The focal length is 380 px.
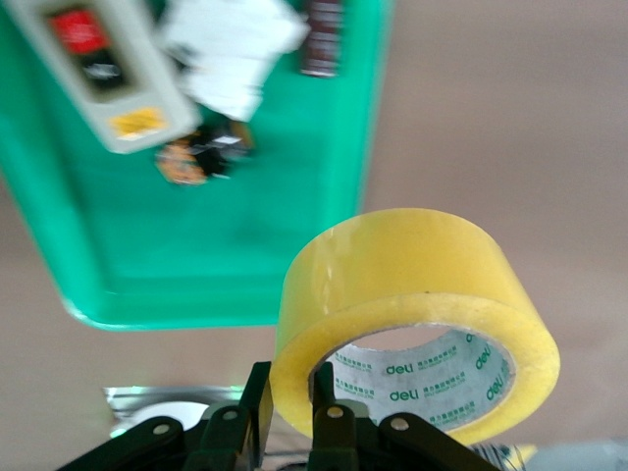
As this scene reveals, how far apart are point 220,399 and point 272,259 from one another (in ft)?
0.911

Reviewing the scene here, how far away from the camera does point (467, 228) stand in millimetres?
147

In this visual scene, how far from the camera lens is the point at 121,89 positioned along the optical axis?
0.225 m

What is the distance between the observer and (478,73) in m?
0.293

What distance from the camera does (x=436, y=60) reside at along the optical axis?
284 millimetres

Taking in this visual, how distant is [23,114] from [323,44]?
0.212m

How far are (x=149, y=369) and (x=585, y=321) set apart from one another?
58.5 centimetres

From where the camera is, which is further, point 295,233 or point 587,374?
point 587,374

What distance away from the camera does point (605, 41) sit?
28.9 cm

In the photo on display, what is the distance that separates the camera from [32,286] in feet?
1.227

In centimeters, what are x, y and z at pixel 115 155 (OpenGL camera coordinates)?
(-16.0, 6.7, -29.9)

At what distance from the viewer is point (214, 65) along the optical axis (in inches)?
9.35

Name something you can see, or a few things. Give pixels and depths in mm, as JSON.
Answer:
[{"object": "tape roll", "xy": [412, 314], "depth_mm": 121}, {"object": "green tray", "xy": [195, 265], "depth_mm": 379}]

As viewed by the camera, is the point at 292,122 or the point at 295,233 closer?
the point at 292,122

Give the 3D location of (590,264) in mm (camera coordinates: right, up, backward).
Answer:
(324, -29, -446)

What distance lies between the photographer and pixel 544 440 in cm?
76.8

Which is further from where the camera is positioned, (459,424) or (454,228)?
(459,424)

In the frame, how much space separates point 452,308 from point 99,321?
362 mm
